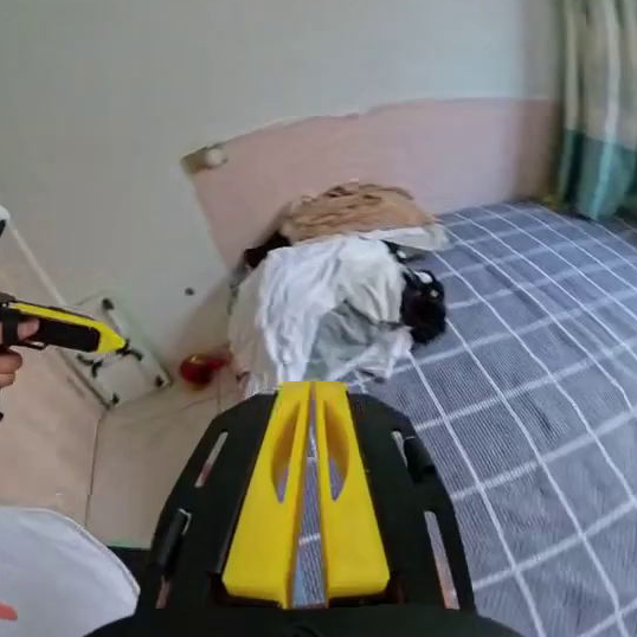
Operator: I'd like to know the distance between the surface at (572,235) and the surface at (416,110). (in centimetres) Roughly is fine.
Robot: 90
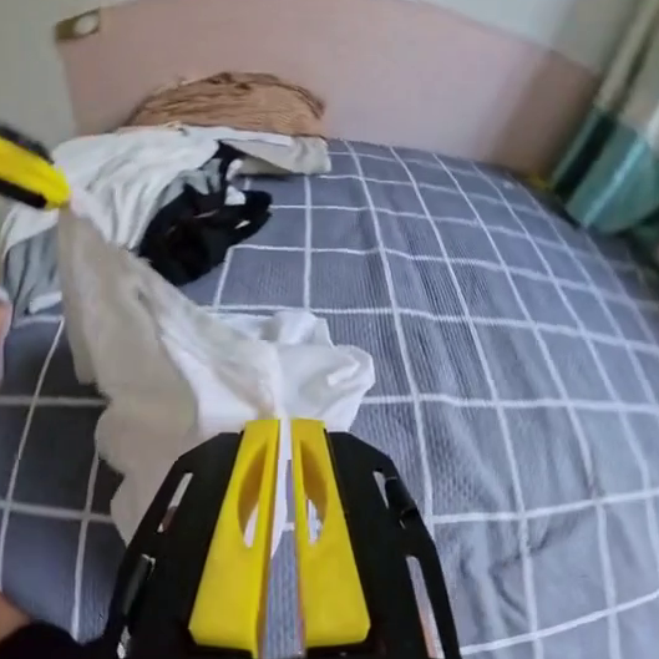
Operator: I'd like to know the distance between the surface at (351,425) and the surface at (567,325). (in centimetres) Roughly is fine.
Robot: 58
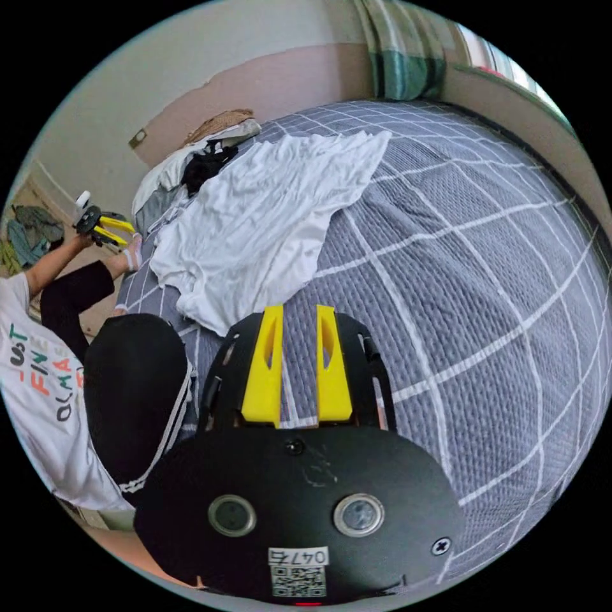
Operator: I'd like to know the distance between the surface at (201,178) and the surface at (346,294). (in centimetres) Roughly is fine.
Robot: 75
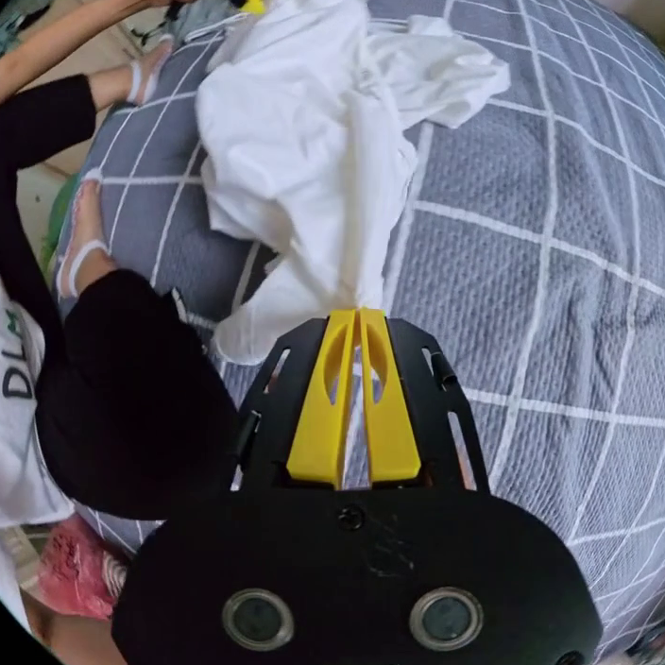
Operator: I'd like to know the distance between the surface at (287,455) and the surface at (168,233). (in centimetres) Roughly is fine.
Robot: 39
